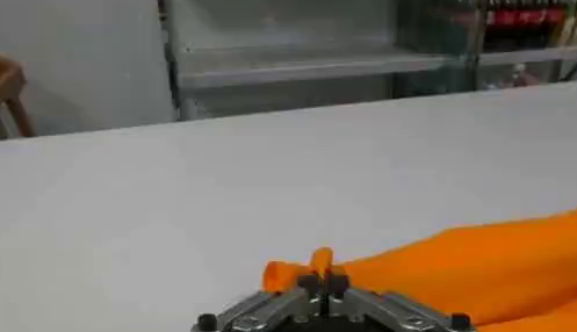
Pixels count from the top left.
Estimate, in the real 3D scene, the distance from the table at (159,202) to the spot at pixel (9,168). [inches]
Somewhere around 7.8 in.
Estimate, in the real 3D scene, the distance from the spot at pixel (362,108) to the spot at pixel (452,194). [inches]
Somewhere around 10.8 in.
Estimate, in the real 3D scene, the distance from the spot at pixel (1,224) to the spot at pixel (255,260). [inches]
Somewhere around 8.7 in.
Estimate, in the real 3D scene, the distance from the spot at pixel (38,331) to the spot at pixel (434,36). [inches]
Somewhere around 58.6 in.
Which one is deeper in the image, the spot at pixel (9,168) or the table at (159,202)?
I'd go with the spot at pixel (9,168).
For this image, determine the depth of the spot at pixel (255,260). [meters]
Depth: 0.271 m.
